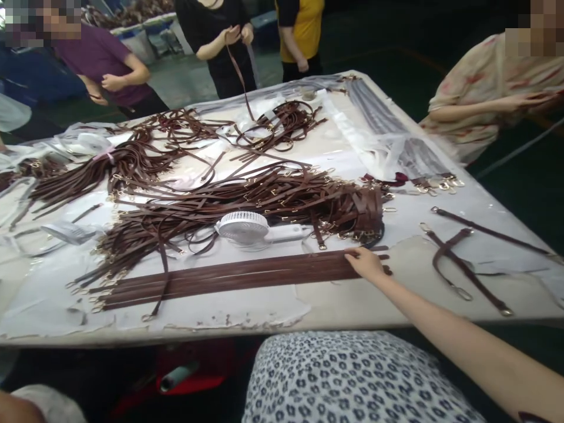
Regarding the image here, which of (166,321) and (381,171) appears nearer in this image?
(166,321)

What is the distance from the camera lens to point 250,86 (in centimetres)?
151.8

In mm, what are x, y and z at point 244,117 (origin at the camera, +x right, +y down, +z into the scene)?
(-244, -797, 1164)

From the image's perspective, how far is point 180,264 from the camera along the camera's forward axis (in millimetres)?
701

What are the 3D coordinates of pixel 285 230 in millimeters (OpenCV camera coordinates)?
(10, 98, 710)

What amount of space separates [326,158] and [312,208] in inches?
16.73

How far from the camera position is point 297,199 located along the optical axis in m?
0.75

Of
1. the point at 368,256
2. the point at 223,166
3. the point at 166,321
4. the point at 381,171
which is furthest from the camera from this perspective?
the point at 223,166

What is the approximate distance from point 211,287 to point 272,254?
0.27 m

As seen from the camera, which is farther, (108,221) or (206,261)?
(108,221)

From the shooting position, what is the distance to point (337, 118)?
111.1 cm

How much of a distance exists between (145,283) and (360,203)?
36.18 inches

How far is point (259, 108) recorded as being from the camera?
1223mm

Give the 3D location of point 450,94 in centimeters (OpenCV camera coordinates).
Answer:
(76.3, -71.9, 94.8)

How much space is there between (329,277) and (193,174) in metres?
0.93

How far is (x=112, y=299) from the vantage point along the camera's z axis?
650mm

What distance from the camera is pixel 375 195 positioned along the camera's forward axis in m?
0.76

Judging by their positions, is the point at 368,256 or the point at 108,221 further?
the point at 108,221

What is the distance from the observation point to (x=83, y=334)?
601 millimetres

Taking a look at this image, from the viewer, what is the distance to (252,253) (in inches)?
27.86

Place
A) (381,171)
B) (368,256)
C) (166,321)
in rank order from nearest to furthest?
(368,256) → (166,321) → (381,171)

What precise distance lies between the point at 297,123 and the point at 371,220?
865 millimetres

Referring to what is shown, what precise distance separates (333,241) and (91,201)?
139.8 centimetres
